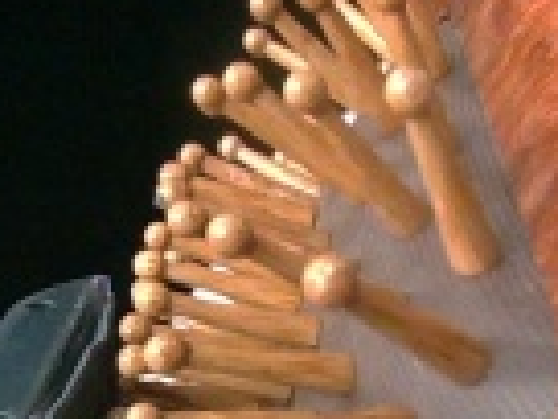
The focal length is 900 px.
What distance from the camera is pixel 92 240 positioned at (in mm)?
1187

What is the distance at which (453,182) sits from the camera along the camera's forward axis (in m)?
0.086

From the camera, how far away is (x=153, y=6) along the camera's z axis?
1.255 meters

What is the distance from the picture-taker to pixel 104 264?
1.195 m

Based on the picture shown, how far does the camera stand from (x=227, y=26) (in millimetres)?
1329

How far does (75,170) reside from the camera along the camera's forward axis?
3.861 feet
